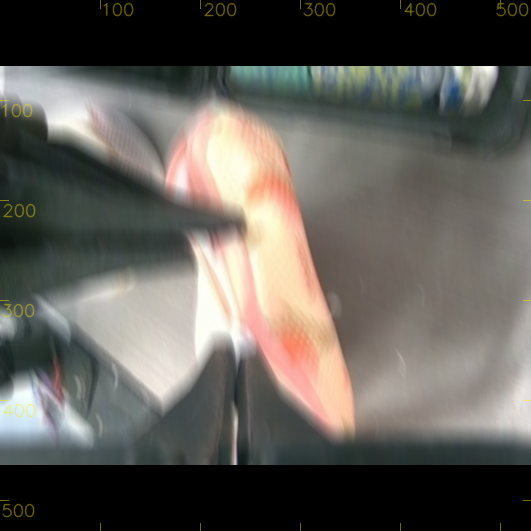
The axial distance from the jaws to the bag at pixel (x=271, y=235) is 1.8 in.
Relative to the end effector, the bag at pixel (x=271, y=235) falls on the right.
